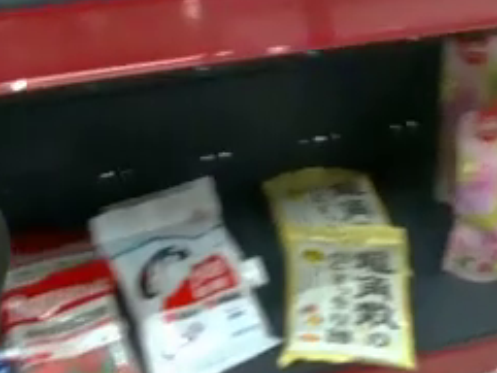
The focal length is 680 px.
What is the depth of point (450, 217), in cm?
80.9
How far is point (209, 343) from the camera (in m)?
0.67
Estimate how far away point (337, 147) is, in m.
0.84
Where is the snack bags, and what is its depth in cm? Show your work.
Location: (174, 277)
Edge pixels: (123, 308), (242, 267)
Size in the image = √((242 − 123)² + (308 − 267)²) = 126 px
Actual size ≈ 12.9 cm
Depth = focal length × actual size / size in the image = 680 × 12.9 / 126 = 69.6 cm
